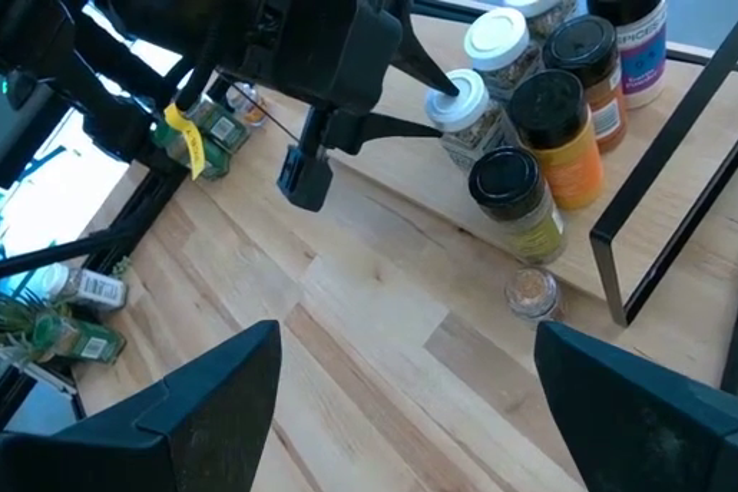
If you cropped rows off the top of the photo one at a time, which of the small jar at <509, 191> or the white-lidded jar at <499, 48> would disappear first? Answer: The white-lidded jar
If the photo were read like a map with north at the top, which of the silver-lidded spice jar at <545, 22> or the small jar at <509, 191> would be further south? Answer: The small jar
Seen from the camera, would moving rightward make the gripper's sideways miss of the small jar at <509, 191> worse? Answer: No
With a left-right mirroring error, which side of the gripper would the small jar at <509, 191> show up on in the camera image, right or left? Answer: Left
